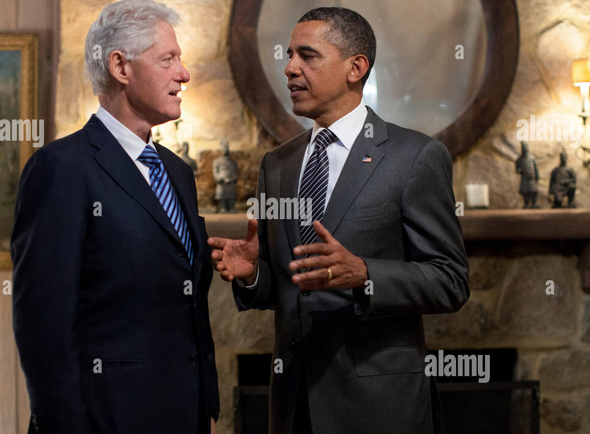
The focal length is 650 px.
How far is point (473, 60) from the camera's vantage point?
2.71 m

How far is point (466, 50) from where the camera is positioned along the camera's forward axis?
2.71m

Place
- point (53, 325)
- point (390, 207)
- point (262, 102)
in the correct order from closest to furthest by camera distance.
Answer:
point (53, 325) → point (390, 207) → point (262, 102)

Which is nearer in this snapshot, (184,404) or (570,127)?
(184,404)

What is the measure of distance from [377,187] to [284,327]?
1.43 feet

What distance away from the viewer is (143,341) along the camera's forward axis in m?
1.42

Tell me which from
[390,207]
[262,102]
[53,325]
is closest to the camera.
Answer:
[53,325]

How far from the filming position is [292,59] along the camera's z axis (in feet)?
5.71

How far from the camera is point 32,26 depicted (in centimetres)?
283

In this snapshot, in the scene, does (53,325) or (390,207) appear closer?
(53,325)

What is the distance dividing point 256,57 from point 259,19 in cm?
16

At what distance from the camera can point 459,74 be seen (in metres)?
2.71

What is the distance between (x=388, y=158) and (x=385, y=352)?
0.49 metres

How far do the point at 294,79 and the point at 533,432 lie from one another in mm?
1850

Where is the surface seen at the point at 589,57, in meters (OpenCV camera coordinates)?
(1.22, -0.66, 2.74)

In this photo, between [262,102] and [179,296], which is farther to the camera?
[262,102]

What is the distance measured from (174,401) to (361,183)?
0.69m

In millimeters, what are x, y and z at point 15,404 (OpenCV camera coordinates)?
(-1250, 838, 2833)

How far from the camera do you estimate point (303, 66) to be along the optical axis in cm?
172

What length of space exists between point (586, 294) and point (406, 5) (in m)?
1.41

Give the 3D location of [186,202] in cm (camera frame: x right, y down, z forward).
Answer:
(-27, -4, 159)

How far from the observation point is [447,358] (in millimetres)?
2698

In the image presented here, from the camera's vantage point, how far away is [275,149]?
187 centimetres
